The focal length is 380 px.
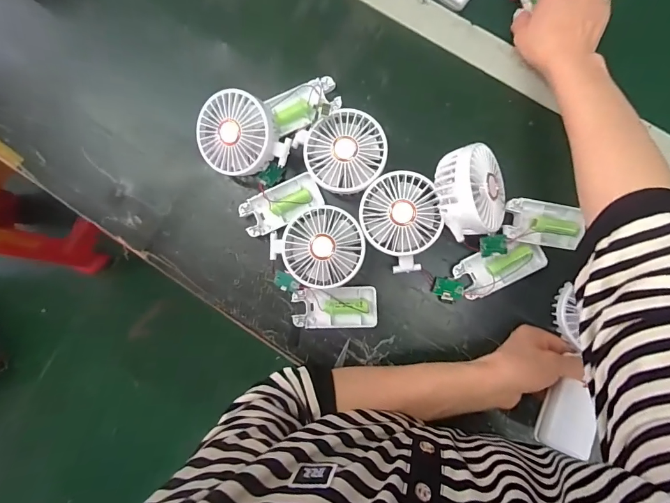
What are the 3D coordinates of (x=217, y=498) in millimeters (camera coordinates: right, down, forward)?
(-69, 144, 219)

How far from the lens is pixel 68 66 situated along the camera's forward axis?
48.7 centimetres

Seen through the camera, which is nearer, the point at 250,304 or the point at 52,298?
the point at 250,304

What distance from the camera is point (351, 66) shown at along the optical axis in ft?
1.435

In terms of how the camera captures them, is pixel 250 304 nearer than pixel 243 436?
No

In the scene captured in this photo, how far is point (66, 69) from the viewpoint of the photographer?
489mm

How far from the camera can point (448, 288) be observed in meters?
0.408

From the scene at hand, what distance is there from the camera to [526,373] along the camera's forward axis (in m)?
0.344

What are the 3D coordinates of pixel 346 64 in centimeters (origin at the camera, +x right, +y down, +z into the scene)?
(1.4, -21.8, 43.9)

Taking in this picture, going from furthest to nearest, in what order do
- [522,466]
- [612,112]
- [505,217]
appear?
[505,217] > [612,112] > [522,466]

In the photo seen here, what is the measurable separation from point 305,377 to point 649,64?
726mm

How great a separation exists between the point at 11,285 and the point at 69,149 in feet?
3.464

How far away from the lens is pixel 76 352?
126.6cm

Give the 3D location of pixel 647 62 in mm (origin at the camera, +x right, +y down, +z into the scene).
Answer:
(507, -307, 609)

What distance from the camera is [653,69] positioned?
606mm

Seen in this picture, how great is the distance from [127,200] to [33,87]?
0.688 ft

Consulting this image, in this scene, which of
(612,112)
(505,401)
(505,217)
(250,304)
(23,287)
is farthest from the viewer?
(23,287)

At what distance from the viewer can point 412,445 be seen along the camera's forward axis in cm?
29.1

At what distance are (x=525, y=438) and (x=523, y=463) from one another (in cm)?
15.2

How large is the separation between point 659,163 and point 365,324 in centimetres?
29.3

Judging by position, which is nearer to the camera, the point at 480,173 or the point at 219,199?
the point at 480,173

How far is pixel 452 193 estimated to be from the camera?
35.3 centimetres

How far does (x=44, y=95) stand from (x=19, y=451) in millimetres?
1333
